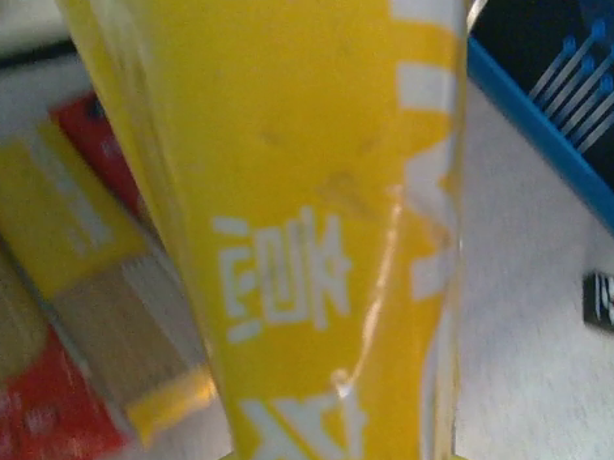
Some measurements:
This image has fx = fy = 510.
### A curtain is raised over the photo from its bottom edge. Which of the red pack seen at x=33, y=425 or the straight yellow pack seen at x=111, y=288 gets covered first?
The red pack

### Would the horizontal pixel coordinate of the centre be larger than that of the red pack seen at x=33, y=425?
Yes

